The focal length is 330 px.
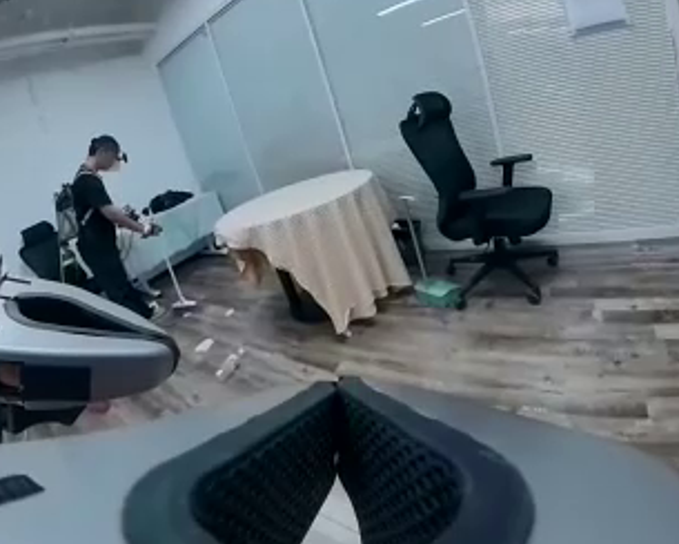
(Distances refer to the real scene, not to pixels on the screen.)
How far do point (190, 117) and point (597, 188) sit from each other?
366.7 centimetres

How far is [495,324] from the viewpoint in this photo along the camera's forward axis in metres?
1.544

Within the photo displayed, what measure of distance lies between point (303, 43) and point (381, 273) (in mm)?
1750

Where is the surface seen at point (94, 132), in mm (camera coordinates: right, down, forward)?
(-2531, -1335, 2794)

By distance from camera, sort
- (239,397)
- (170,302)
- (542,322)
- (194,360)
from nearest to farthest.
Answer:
(542,322)
(239,397)
(194,360)
(170,302)

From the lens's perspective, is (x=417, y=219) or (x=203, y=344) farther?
(x=417, y=219)

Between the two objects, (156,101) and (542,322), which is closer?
(542,322)

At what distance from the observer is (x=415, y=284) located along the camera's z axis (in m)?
2.078

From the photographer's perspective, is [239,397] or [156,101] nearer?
[239,397]

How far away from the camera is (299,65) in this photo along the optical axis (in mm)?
2210

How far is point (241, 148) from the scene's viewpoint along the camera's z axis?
9.758 feet

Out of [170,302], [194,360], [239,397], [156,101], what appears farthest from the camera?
[156,101]

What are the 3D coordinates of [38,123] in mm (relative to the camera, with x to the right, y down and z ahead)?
(-2925, -1301, 2383)

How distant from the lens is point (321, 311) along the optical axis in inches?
84.68

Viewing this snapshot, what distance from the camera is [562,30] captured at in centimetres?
129.2

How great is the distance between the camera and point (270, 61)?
2316mm

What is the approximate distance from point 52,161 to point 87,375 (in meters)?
3.739

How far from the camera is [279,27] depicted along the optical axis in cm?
211.5

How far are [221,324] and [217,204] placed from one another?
1758mm

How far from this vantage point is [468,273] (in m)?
1.994

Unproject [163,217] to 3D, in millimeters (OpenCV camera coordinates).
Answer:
(-1770, -506, 3123)

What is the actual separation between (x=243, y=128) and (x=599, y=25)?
9.186 feet

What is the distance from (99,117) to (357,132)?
274.3 cm
